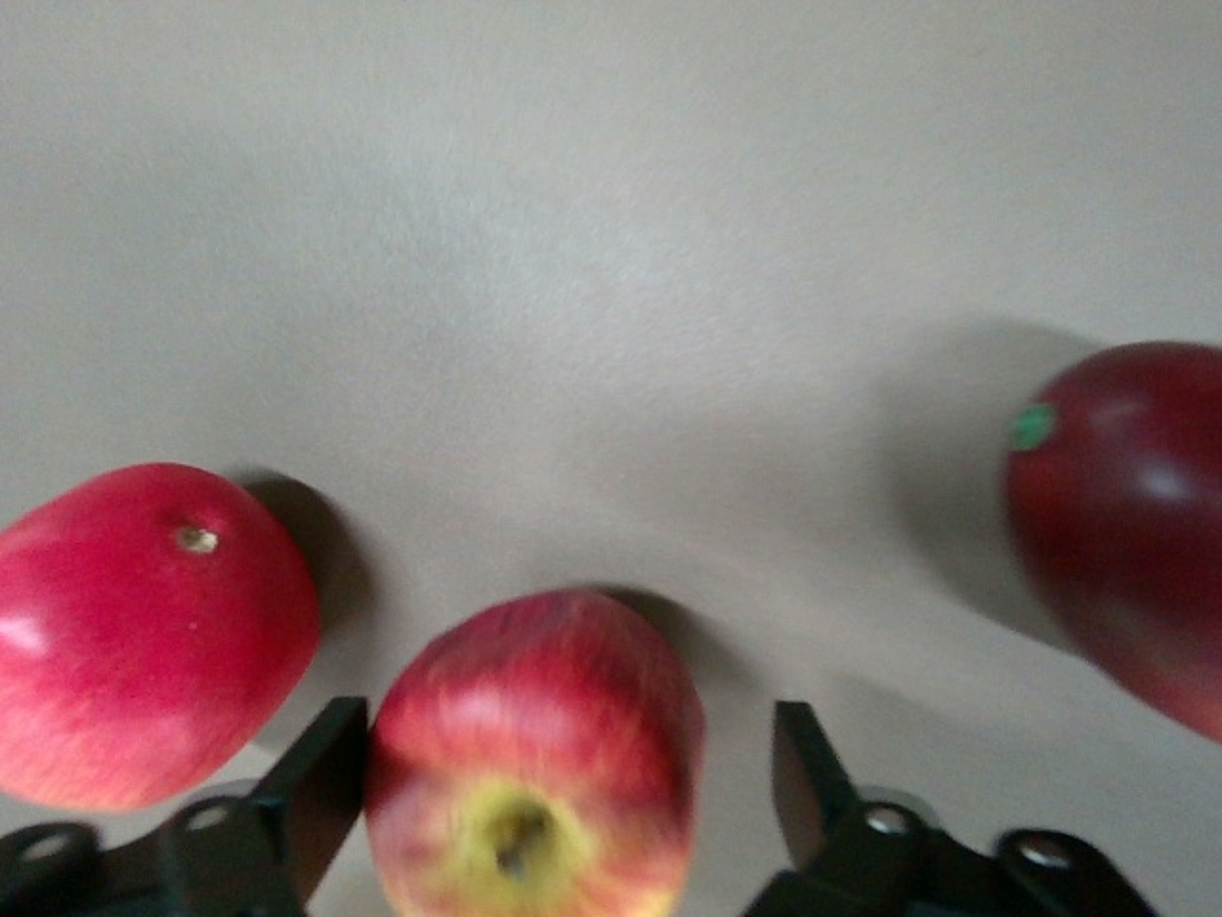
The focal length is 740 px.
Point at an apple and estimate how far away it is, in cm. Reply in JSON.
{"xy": [537, 749], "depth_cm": 12.8}
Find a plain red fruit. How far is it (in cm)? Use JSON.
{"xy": [1114, 467], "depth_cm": 12.0}
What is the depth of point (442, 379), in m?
0.19
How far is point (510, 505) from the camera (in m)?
0.19
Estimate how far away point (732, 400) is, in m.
0.17
